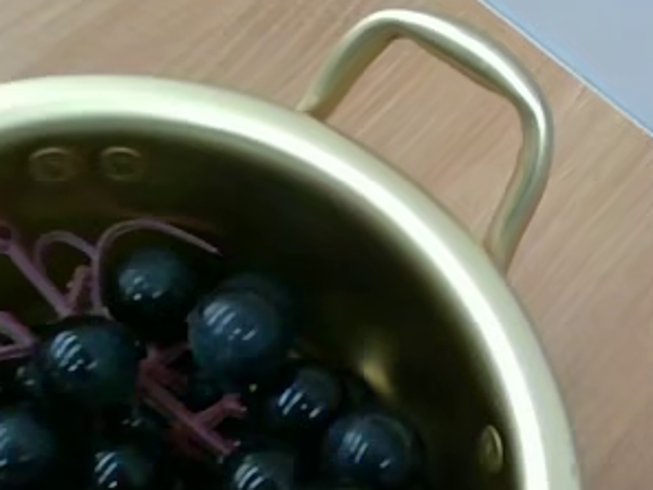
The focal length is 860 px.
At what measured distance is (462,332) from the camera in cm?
16.0

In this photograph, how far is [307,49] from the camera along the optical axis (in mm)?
278

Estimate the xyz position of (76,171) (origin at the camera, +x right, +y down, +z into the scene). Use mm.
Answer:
(-52, -15, 181)

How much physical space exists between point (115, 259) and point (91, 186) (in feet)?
0.054

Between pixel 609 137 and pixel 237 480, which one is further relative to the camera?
pixel 609 137

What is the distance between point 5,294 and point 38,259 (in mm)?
13

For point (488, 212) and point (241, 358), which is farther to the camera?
point (488, 212)

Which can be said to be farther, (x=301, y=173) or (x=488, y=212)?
(x=488, y=212)

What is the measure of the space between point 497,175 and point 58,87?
0.455ft

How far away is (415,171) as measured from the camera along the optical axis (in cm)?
26.1

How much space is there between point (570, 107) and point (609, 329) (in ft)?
0.260

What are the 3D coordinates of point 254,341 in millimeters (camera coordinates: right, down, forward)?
(-14, 18, 164)

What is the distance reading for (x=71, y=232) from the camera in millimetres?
192

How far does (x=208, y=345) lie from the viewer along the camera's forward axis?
0.165m

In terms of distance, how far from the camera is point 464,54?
167 mm

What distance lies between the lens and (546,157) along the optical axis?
0.164 m

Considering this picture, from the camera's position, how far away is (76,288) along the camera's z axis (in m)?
0.191

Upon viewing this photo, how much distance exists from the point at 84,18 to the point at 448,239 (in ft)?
0.533

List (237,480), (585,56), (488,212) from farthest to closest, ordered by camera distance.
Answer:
(585,56) > (488,212) > (237,480)

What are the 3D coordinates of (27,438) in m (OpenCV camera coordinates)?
(-0.059, 0.038, 0.170)

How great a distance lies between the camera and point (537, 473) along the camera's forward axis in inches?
5.69

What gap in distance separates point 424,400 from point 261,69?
0.445ft

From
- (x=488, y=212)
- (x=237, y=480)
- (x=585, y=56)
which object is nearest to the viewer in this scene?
(x=237, y=480)
